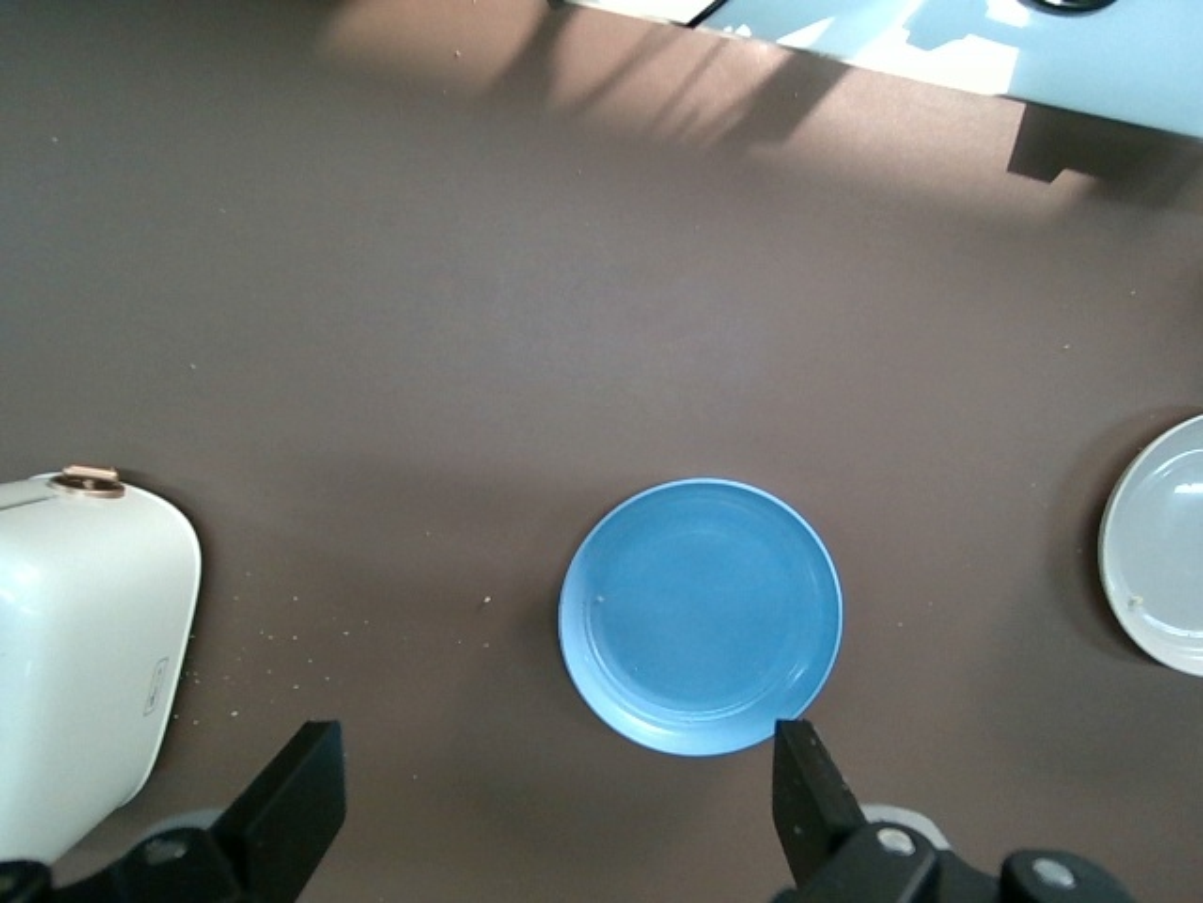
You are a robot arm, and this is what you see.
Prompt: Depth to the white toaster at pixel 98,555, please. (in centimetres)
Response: 39.6 centimetres

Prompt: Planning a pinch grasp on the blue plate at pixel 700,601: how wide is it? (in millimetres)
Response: 198 millimetres

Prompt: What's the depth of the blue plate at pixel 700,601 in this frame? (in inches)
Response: 20.7 inches

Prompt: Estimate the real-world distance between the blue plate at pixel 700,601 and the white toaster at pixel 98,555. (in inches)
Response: 14.7 inches

